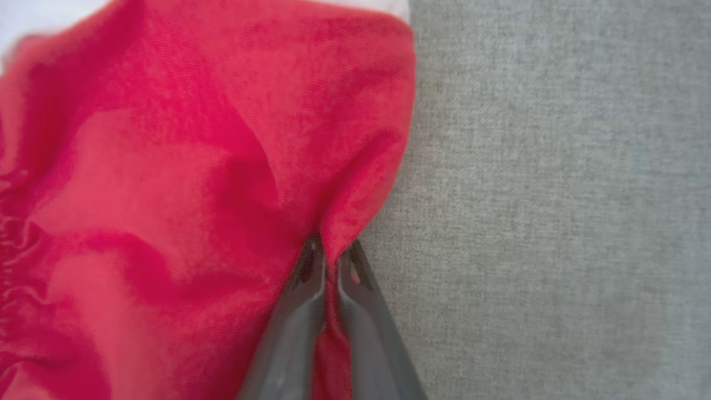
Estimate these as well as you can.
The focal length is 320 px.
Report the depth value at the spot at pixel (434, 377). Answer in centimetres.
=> 10cm
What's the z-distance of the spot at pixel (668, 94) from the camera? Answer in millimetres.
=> 90mm
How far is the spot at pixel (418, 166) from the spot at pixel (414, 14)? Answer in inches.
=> 2in
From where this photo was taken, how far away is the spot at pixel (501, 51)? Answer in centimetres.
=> 9cm
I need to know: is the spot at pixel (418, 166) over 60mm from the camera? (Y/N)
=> Y
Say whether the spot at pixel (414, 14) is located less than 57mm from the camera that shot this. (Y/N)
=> N
